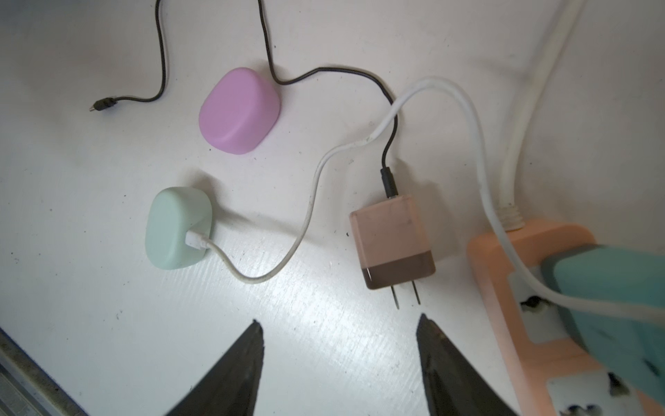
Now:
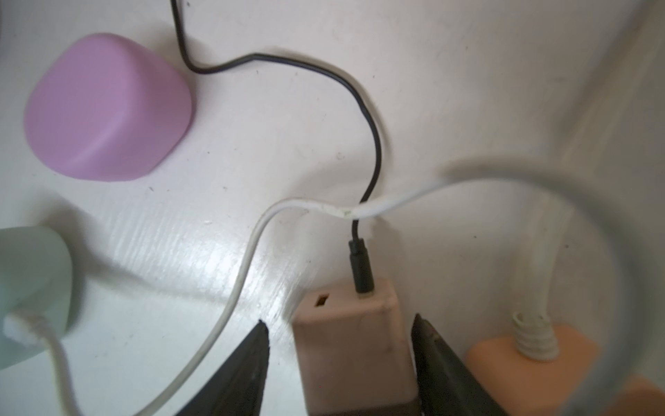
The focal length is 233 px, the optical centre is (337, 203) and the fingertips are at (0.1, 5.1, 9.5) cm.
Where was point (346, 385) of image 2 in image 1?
[385, 246]
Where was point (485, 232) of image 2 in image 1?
[471, 160]
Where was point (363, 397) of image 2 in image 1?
[395, 251]
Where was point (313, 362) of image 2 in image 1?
[363, 235]
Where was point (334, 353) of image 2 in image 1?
[376, 228]
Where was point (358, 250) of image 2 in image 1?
[386, 173]
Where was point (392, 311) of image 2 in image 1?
[409, 199]
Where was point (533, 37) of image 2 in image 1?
[491, 31]
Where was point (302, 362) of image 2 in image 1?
[357, 236]
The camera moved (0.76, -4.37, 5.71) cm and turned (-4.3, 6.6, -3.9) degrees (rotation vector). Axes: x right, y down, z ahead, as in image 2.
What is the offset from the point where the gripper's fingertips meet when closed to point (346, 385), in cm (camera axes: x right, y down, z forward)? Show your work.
Match in image 1: (385, 246)
Lens distortion: small
Corrected for the turn = (385, 246) rotated by (4.3, -6.6, 3.9) degrees = (355, 230)
Parallax in y = 230 - 385 = -155 px
Pixels from centre = 230 - 203 = 27 px
Depth = (focal length * move down - pixels from centre * move ahead) / parallax = (233 * (-4.37) - 27 * 5.71) / (-155) = (-1018.21 - 154.17) / (-155) = -1172.38 / (-155) = 7.6 cm
Right of the camera ~ 0.3 cm
Down from the camera ~ 5.5 cm
From the fingertips = (right, down, depth) - fingertips = (0.3, 5.5, 7.6) - (0.1, 5.1, 9.5) = (0.2, 0.4, -1.9) cm
Between the fingers? yes
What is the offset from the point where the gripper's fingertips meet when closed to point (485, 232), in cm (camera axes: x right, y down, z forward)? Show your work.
Match in image 1: (471, 160)
Lens distortion: small
Corrected for the turn = (471, 160) rotated by (4.3, -6.6, 3.9) degrees = (442, 153)
Parallax in y = 153 - 232 = -79 px
Pixels from centre = 153 - 203 = -50 px
Depth = (focal length * move down - pixels from centre * move ahead) / parallax = (233 * (-4.37) - (-50) * 5.71) / (-79) = (-1018.21 - (-285.5)) / (-79) = -732.71 / (-79) = 9.3 cm
Right of the camera = (x - centre x) * depth / focal length = (485 - 337) * 9.3 / 233 = 5.9 cm
Down from the camera = (y - centre y) * depth / focal length = (232 - 203) * 9.3 / 233 = 1.2 cm
From the fingertips = (right, down, depth) - fingertips = (5.9, 1.2, 9.3) - (0.1, 5.1, 9.5) = (5.8, -3.9, -0.2) cm
Between the fingers? no
